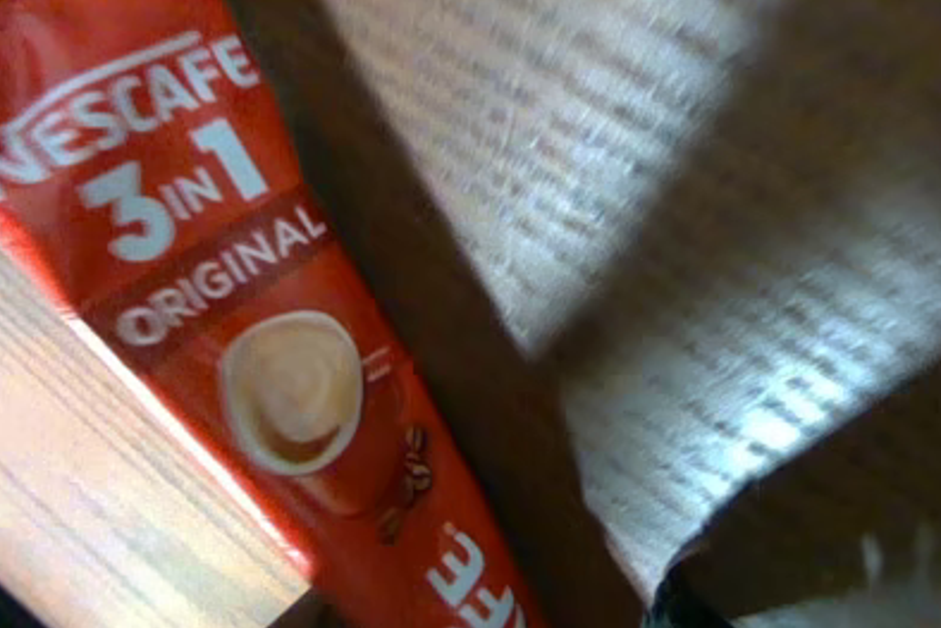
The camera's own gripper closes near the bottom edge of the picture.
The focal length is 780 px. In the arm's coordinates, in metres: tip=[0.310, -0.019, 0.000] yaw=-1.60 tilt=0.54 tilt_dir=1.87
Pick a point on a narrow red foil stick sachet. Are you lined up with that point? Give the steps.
Narrow red foil stick sachet: at (46, 25)
Where the gripper would land: (490, 618)
Gap right in the image ≈ -0.042 m
Gap up in the image ≈ 0.066 m
Image right, in the arm's axes = (cos(yaw), sin(yaw)) = (cos(-1.60), sin(-1.60)) = (-0.029, -1.000)
Image up, in the arm's axes = (-sin(yaw), cos(yaw)) = (1.000, -0.029)
Move = gap right · image right + gap up · image up = -0.042 · (-0.029, -1.000) + 0.066 · (1.000, -0.029) = (0.067, 0.040) m
Target = tip + move = (0.310, -0.019) + (0.067, 0.040) = (0.377, 0.021) m
Distance to move = √(0.067² + 0.040²) = 0.078 m
Lined up (within 0.02 m)? 0.078 ≥ 0.02, so no
